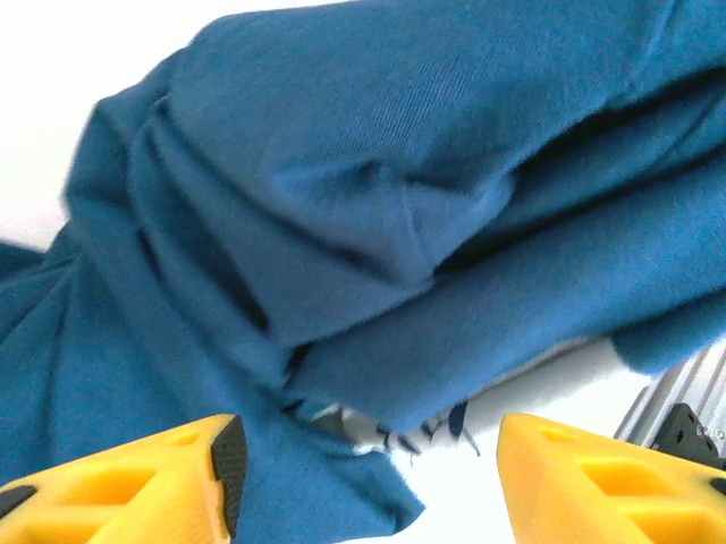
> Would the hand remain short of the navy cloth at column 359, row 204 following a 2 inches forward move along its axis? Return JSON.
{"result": false}
